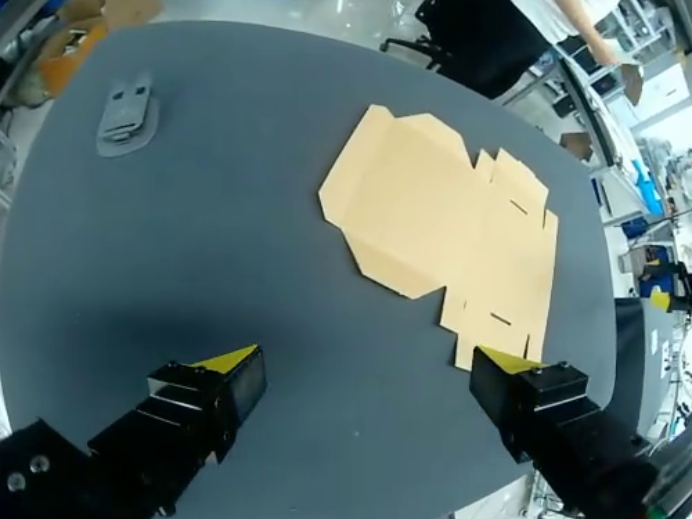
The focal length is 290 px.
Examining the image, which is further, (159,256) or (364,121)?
(364,121)

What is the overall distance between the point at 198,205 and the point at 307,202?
11.3 centimetres

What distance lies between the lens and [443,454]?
28.4 centimetres

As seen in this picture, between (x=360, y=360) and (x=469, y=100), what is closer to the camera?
(x=360, y=360)

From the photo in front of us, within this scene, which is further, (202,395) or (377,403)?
(377,403)

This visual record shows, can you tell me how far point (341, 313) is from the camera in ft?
0.933

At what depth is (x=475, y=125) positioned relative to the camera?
43.1cm

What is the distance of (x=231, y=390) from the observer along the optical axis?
0.273 feet

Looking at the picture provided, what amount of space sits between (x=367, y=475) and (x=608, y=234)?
3343 mm

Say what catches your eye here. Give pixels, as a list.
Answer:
- metal phone stand (125, 116)

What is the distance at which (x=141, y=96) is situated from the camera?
0.771 feet

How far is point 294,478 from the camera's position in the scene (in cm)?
22.8

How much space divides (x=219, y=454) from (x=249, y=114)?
1.082ft

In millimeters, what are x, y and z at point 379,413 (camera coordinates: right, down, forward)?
(33, 161, 273)

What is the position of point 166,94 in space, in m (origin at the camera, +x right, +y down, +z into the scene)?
(-0.223, -0.196, 0.263)

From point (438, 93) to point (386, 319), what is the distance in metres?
0.379

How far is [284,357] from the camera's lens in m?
0.256

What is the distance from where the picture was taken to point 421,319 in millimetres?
313
